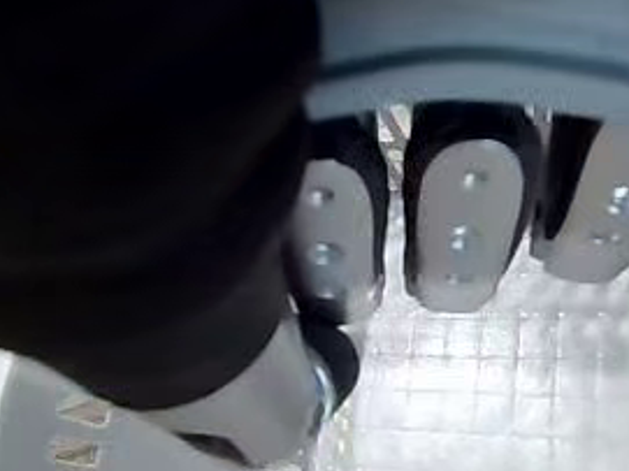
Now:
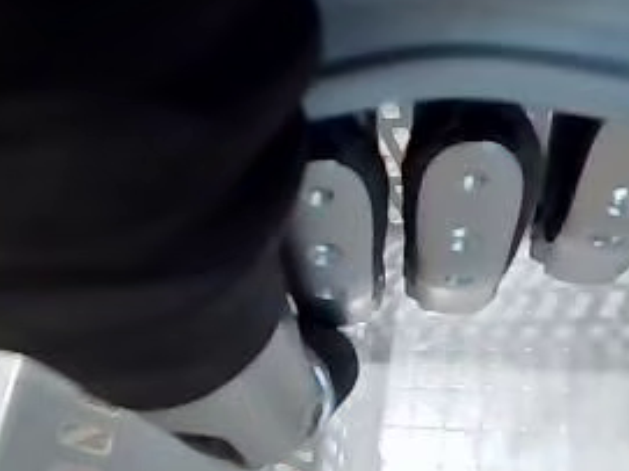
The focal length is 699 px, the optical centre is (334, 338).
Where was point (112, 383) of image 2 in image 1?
on the gripper
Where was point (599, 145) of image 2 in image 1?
on the gripper
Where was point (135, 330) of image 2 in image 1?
on the gripper
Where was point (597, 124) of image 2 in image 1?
on the gripper
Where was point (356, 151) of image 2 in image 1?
on the gripper
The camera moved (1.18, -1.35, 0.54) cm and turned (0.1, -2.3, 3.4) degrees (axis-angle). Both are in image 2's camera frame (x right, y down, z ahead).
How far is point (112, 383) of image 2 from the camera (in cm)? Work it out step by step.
In image 1: it moves with the camera, so can't triangulate
Depth ≈ 8.3 cm
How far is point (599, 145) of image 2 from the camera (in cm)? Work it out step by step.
In image 1: it moves with the camera, so can't triangulate
Depth ≈ 8.0 cm
